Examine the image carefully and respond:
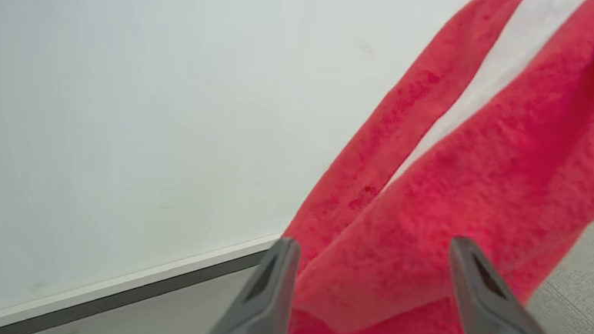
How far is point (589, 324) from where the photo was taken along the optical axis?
337 mm

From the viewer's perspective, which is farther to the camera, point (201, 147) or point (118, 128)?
point (201, 147)

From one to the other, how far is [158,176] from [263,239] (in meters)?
0.248

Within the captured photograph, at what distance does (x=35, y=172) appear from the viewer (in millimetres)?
568

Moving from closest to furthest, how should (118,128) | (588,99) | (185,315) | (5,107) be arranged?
1. (588,99)
2. (5,107)
3. (118,128)
4. (185,315)

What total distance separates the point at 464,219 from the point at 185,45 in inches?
20.59

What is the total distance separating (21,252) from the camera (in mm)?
613

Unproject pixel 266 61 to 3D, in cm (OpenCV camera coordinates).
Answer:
(-4.2, -15.8, 61.6)

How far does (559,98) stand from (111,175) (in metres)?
0.618

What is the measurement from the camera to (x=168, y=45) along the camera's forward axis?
0.554 metres

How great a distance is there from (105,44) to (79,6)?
0.152ft

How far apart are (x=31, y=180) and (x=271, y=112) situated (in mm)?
348

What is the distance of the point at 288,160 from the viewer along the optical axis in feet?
2.379

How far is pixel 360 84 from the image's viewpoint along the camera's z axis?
70.2cm

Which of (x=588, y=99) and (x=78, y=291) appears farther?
(x=78, y=291)

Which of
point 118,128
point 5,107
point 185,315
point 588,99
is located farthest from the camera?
point 185,315

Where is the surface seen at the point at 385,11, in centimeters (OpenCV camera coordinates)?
(14.8, -25.9, 64.8)

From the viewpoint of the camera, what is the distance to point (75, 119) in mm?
556

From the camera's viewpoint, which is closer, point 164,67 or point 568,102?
point 568,102

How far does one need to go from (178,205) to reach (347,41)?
1.295ft

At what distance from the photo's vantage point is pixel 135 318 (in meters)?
0.714

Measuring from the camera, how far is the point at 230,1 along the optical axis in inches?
21.93

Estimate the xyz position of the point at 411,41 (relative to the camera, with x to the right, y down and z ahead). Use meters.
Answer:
(0.210, -0.230, 0.698)
